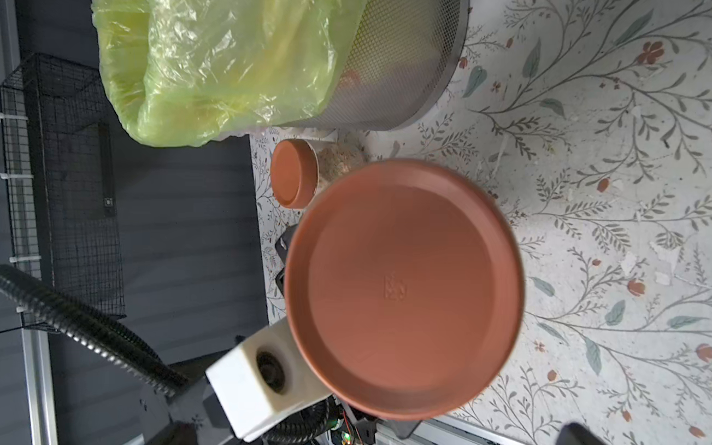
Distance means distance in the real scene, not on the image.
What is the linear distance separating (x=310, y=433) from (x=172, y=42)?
0.685 ft

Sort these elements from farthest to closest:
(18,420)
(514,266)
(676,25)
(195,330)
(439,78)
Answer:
(195,330) > (18,420) > (439,78) > (676,25) > (514,266)

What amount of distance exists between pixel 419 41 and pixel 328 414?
0.308 meters

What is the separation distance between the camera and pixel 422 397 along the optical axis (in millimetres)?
116

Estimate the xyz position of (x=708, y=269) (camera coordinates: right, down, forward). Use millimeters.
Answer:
(251, 31, 243)

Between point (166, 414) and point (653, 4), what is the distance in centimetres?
41.7

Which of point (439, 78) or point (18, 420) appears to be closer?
point (439, 78)

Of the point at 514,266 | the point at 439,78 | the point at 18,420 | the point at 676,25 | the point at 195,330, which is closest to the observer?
the point at 514,266

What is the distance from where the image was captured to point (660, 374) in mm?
268

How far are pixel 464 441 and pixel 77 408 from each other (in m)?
0.646

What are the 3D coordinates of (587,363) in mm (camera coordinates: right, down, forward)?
(206, 117, 309)

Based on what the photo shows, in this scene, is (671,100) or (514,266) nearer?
(514,266)

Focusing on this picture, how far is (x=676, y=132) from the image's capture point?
9.99 inches

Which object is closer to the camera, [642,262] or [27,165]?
[642,262]

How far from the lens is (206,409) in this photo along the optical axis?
14.6 centimetres

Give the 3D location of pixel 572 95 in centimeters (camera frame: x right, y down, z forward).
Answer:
(18.8, -10.2, 30.7)

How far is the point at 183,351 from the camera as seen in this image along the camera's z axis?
755mm

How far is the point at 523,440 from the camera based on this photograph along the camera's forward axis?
14.18 inches

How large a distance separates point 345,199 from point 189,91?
0.166 meters

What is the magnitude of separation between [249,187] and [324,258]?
0.777 m

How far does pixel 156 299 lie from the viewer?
0.732 m

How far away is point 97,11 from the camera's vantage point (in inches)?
14.83

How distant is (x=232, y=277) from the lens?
82.3 centimetres
